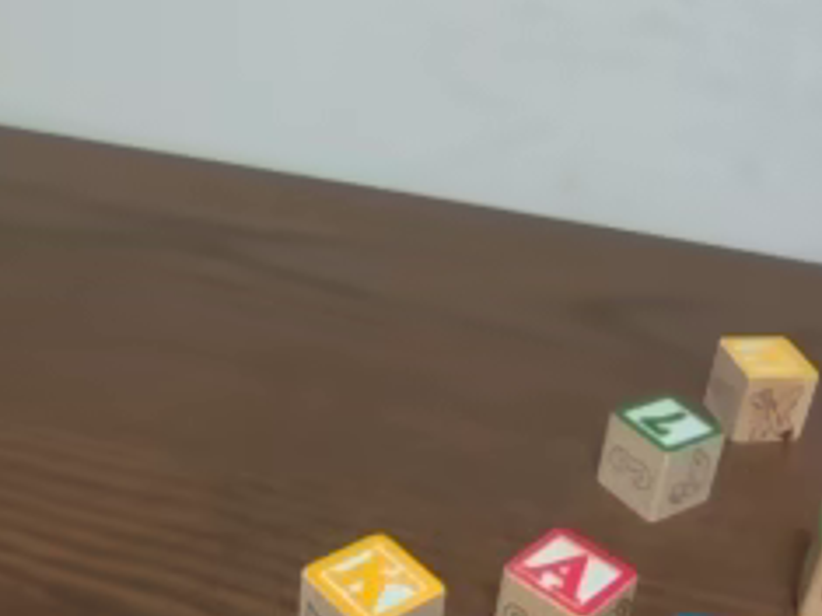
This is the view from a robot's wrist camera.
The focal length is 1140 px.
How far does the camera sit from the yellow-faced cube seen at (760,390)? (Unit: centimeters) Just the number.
43.3

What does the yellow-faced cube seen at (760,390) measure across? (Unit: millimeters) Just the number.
41

